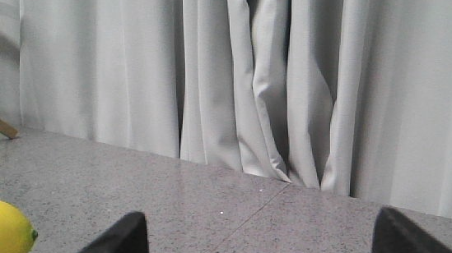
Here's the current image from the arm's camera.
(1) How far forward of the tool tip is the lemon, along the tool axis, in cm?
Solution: Approximately 15.4 centimetres.
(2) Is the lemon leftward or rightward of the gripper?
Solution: Looks like left.
